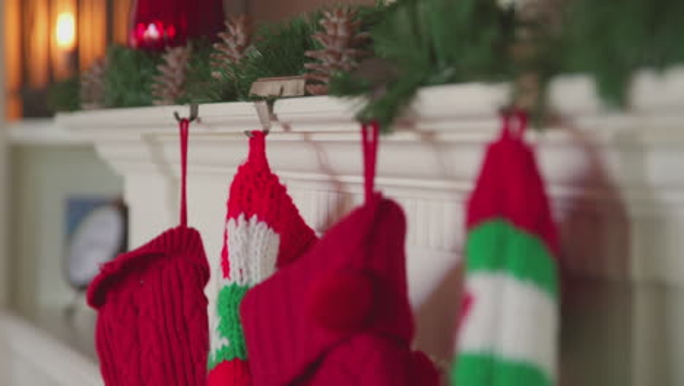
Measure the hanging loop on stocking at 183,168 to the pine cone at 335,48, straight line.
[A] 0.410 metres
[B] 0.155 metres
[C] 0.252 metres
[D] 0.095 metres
C
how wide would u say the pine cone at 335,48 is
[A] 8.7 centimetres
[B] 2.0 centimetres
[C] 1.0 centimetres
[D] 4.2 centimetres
D
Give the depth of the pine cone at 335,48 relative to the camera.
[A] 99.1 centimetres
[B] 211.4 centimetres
A
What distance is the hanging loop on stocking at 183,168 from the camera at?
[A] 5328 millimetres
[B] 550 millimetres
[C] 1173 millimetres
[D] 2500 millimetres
C
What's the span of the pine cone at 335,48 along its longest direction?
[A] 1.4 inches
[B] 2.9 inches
B
